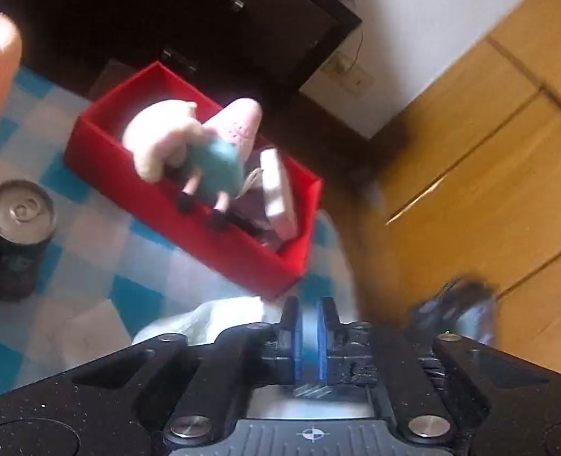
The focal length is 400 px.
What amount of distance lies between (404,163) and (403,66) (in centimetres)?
34.9

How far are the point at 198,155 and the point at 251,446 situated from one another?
36.7 cm

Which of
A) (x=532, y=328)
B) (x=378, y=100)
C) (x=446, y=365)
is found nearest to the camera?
(x=446, y=365)

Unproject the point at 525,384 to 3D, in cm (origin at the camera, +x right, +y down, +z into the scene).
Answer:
(5.0, 3.3, 6.7)

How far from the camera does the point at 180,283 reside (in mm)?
405

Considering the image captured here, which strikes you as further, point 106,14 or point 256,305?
point 106,14

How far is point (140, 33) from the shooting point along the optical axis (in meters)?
0.793

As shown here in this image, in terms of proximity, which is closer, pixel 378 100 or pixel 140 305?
pixel 140 305

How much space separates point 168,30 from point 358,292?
0.805 metres

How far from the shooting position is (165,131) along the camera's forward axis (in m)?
0.341

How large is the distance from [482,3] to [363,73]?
483 millimetres

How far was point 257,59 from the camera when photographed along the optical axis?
2.750 feet

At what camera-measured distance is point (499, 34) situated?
3.385 ft

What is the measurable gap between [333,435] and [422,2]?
4.356 feet

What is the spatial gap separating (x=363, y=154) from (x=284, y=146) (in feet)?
1.137

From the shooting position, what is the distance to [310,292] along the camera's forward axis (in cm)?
51.1

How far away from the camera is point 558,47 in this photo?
0.798 m

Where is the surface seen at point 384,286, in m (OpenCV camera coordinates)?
(0.274, 0.158, 1.040)

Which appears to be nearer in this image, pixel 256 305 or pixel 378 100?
pixel 256 305

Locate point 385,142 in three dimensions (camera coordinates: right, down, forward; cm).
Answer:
(36.1, -29.5, 133.8)

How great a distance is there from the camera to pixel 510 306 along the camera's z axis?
69.0 cm

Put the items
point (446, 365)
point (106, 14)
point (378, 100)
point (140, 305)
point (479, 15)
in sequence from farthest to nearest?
1. point (378, 100)
2. point (479, 15)
3. point (106, 14)
4. point (140, 305)
5. point (446, 365)

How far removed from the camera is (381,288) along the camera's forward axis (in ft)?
3.440
